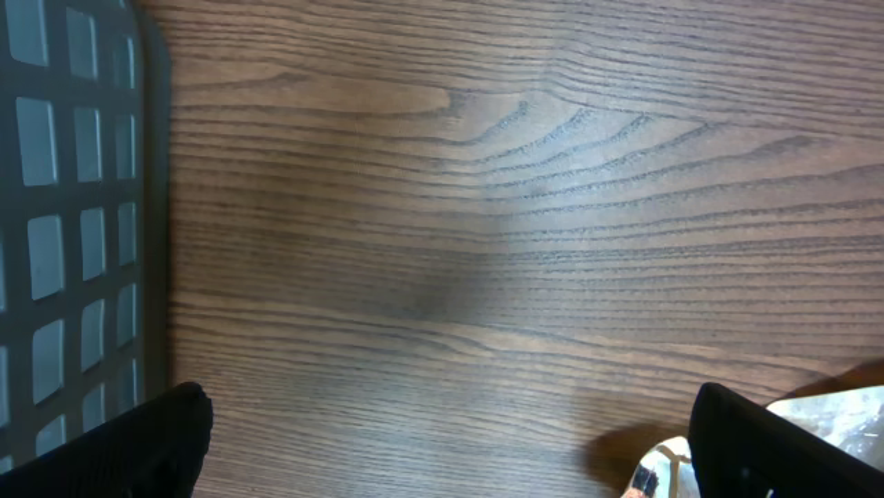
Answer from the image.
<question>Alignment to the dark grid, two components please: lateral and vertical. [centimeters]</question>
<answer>Left 12.3 centimetres, up 5.8 centimetres.</answer>
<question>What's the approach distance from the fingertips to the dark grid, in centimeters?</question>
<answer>~7.6 centimetres.</answer>
